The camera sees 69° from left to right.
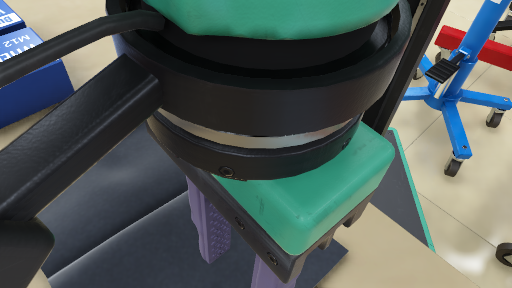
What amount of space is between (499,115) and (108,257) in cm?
153.7

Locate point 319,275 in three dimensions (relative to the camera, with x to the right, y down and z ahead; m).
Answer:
(0.052, 0.107, 0.302)

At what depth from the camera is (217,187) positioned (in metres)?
0.117

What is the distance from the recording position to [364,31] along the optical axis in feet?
0.241

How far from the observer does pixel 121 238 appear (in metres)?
0.302

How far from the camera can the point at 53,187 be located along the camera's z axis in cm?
6.5

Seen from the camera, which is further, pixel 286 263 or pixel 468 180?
pixel 468 180

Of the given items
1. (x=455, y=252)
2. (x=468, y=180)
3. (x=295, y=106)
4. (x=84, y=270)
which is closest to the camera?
(x=295, y=106)

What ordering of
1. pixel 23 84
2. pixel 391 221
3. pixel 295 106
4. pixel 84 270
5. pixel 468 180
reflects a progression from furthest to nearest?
1. pixel 468 180
2. pixel 23 84
3. pixel 391 221
4. pixel 84 270
5. pixel 295 106

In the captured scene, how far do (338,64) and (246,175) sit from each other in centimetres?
3.3

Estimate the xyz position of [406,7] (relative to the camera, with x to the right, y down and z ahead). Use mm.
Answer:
(35, -31, 85)

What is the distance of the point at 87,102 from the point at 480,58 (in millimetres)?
1794

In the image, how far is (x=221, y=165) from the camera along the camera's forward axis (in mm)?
87

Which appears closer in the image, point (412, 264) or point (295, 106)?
point (295, 106)

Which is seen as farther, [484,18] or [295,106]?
[484,18]

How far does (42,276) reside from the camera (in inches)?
11.51

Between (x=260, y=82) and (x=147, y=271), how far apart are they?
0.880 feet

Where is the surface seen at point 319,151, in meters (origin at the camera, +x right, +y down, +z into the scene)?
(0.015, 0.002, 0.088)

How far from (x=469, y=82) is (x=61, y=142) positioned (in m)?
1.855

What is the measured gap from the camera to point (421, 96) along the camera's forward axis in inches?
52.60

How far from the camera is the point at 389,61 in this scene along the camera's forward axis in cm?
7.2

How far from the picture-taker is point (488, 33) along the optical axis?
1129 mm

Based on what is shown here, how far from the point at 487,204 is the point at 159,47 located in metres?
1.391
